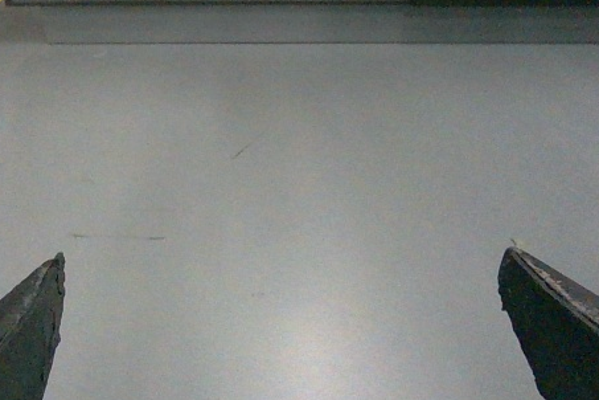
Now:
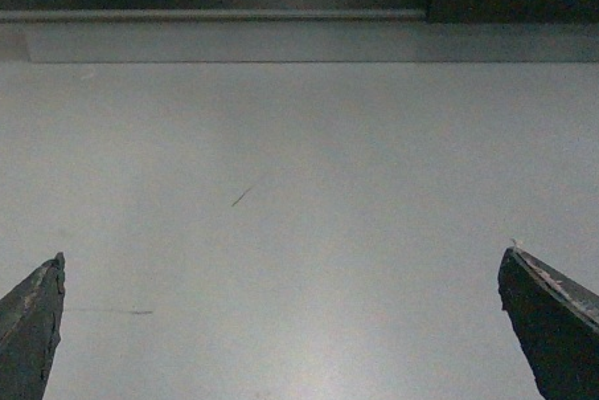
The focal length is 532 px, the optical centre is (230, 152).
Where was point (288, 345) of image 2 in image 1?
[284, 298]
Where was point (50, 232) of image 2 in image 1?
[64, 203]
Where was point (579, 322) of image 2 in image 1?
on the gripper
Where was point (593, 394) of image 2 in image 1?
on the gripper
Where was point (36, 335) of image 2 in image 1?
on the gripper
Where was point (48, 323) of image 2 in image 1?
on the gripper
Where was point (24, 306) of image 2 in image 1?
on the gripper
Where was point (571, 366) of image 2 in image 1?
on the gripper
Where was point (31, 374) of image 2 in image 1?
on the gripper
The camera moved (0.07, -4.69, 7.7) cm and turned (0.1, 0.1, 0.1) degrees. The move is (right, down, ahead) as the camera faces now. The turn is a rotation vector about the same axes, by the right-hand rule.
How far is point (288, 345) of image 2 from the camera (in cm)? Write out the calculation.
Match in image 1: (284, 298)
Lens distortion: small
With the camera's turn undone = (284, 298) rotated by (-0.1, -0.1, -0.1) degrees = (283, 299)
Disparity in y = 299 - 345 = -46 px
Pixels from centre = 299 - 152 = 147 px
Depth = (focal length × move down - pixels from centre × move ahead) / disparity = (532 × (-4.69) - 147 × 7.7) / (-46) = (-2495.08 - 1131.9) / (-46) = -3626.98 / (-46) = 78.8 cm
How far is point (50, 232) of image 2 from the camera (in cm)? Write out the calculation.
Match in image 1: (64, 203)
Lens distortion: small
With the camera's turn undone = (64, 203) rotated by (-0.1, -0.1, -0.1) degrees = (63, 204)
Disparity in y = 204 - 232 = -28 px
Pixels from centre = 204 - 152 = 52 px
Depth = (focal length × move down - pixels from centre × move ahead) / disparity = (532 × (-4.69) - 52 × 7.7) / (-28) = (-2495.08 - 400.4) / (-28) = -2895.48 / (-28) = 103.4 cm
